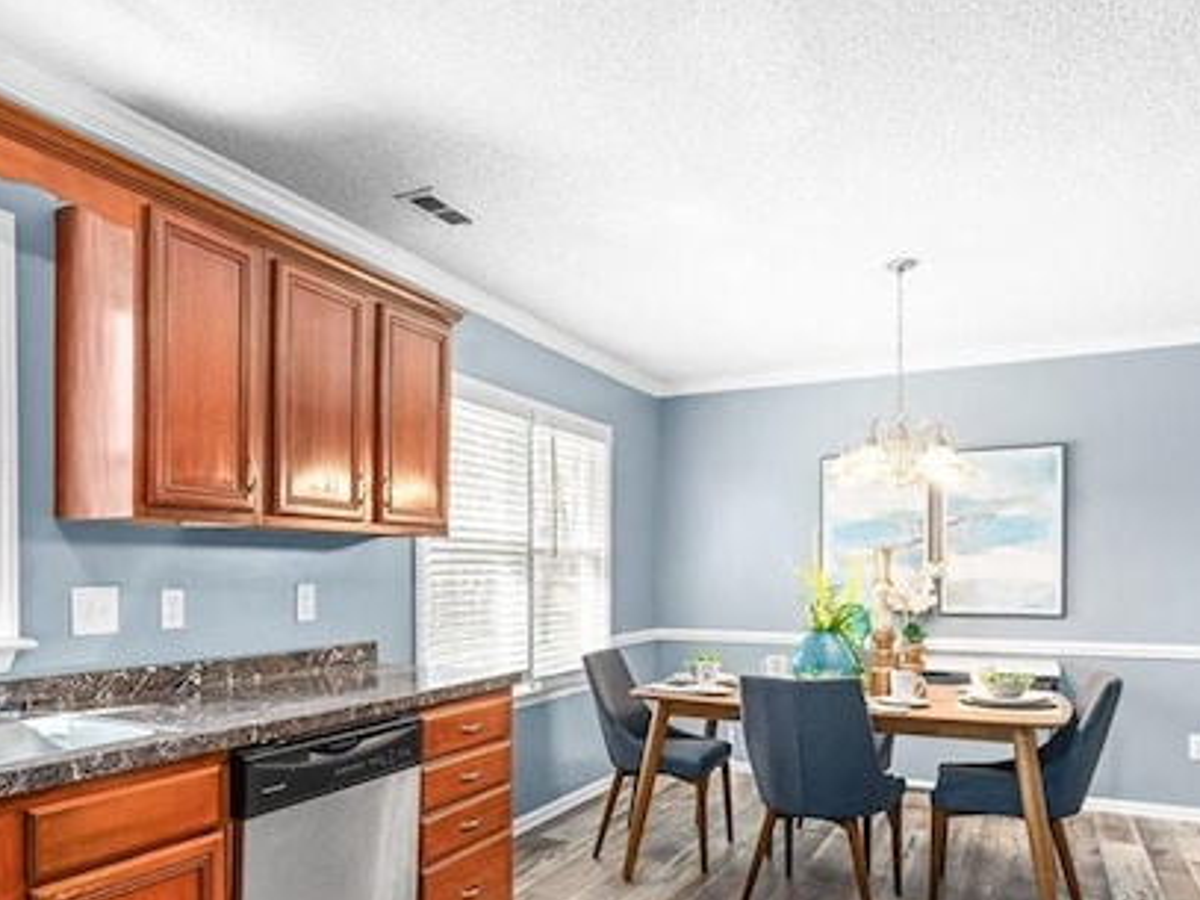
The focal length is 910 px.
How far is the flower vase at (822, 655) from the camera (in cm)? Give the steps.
Opposite edges: (790, 659), (860, 659)
Actual span ≈ 27.3 cm
Span in the image = 860 - 790 = 70 px
Distance = focal length × actual span / span in the image = 910 × 27.3 / 70 = 354.9 cm
